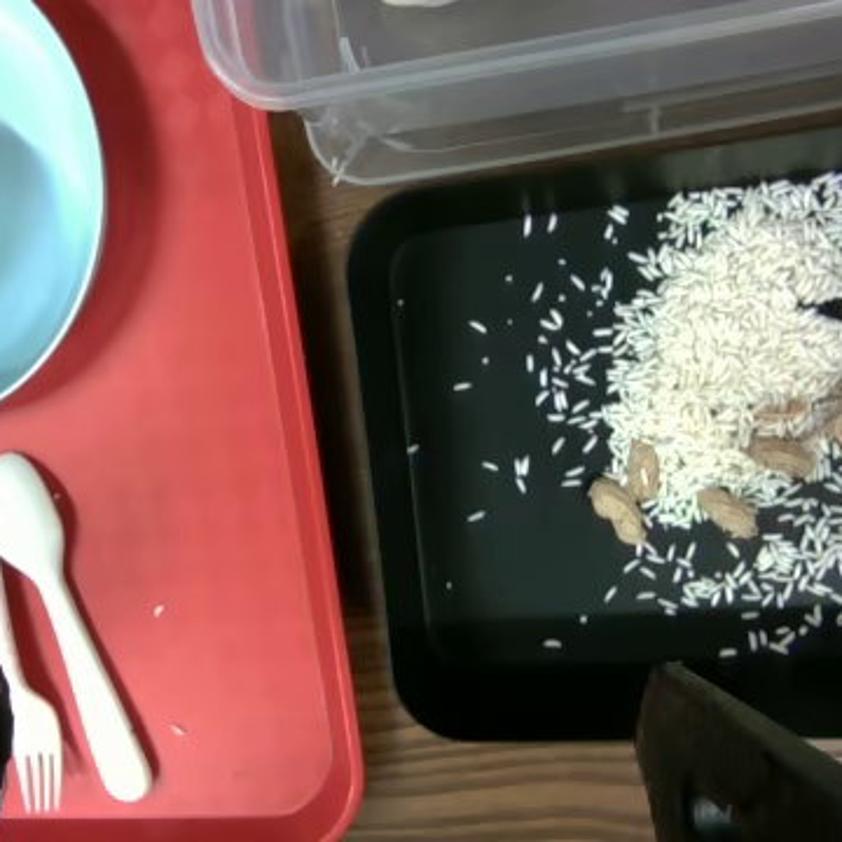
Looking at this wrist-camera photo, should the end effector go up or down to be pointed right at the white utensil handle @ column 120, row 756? down
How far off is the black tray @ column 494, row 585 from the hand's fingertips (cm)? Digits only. 20.5
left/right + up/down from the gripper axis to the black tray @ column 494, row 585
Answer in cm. 6.4 right, 10.6 down
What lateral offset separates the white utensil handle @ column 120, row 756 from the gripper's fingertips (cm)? 8.8 left
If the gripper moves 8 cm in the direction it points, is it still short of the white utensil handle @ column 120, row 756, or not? Yes
